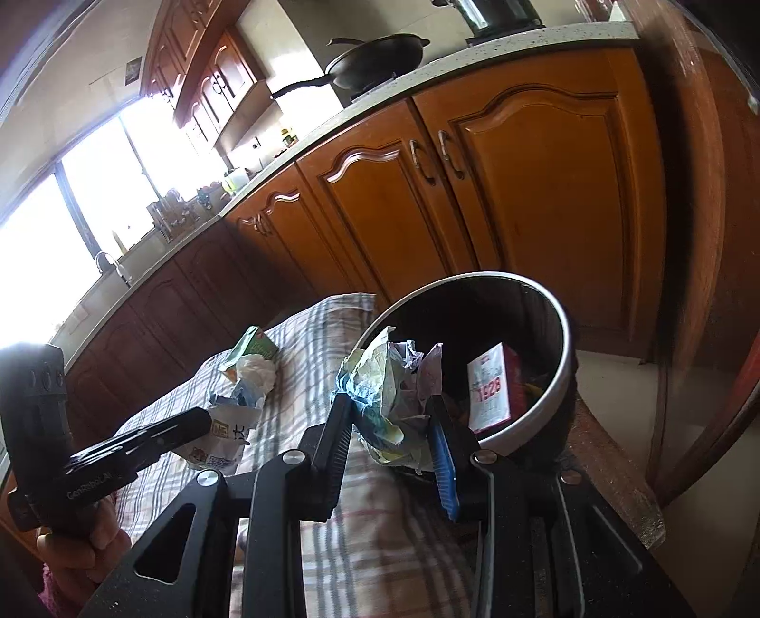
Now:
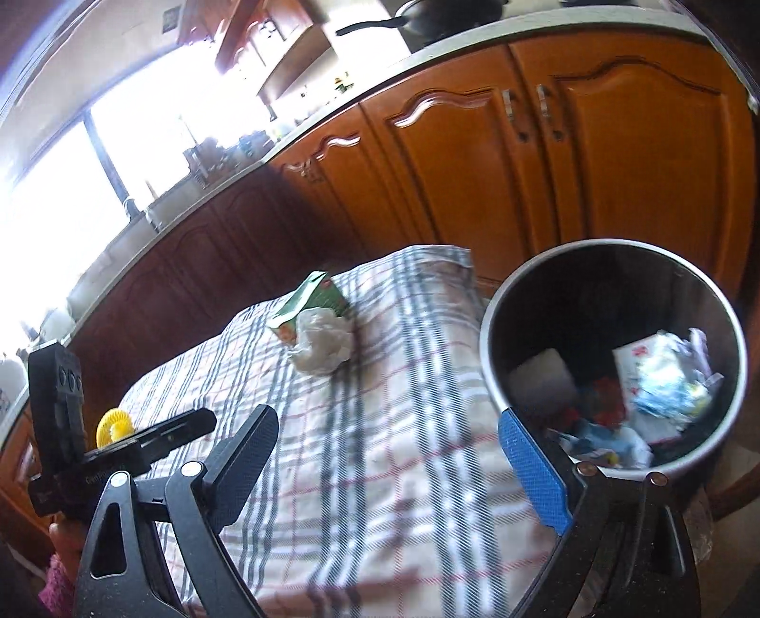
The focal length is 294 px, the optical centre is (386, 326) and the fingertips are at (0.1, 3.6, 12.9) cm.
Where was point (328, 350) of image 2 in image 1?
[257, 385]
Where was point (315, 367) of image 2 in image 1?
[248, 398]
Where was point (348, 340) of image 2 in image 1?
[270, 376]
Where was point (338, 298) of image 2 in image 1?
[269, 346]
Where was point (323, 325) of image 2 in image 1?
[252, 367]
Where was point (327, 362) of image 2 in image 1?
[256, 394]
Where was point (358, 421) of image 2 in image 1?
[277, 431]
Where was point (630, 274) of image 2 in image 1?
[488, 299]
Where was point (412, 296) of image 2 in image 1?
[315, 340]
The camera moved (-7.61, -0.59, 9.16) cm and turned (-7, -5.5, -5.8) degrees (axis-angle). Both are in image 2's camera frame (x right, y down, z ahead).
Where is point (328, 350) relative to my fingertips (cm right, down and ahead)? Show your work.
In image 1: (257, 385)
Lens distortion: too large to triangulate
Depth ≈ 24.2 cm
Right of the camera = (x - centre x) × depth / focal length = (328 - 386) × 24.2 / 294 = -4.8 cm
Down from the camera = (y - centre y) × depth / focal length = (350 - 326) × 24.2 / 294 = 2.0 cm
Offset = (right, down, depth) - fingertips = (-4.8, 2.0, 24.2) - (0.1, 3.6, 12.9) = (-4.9, -1.6, 11.3) cm
Between the fingers? no
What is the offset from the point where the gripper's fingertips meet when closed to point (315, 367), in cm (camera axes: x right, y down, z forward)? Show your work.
In image 1: (248, 398)
Lens distortion: too large to triangulate
Depth ≈ 24.4 cm
Right of the camera ≈ -6.1 cm
Down from the camera ≈ 3.5 cm
Offset = (right, down, depth) - fingertips = (-6.1, 3.5, 24.4) - (0.1, 3.6, 12.9) = (-6.2, -0.1, 11.5) cm
Between the fingers? no
